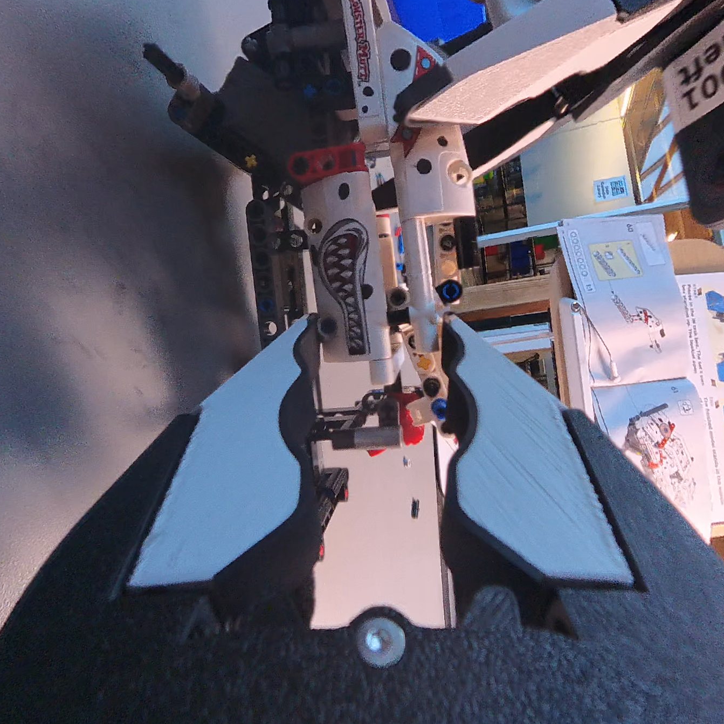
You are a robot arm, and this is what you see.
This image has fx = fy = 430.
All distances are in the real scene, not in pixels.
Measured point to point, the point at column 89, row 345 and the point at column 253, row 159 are 7.7 centimeters apart.
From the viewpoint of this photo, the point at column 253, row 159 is 14.6 centimeters away.
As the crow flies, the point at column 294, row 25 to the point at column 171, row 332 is 10.4 centimeters.
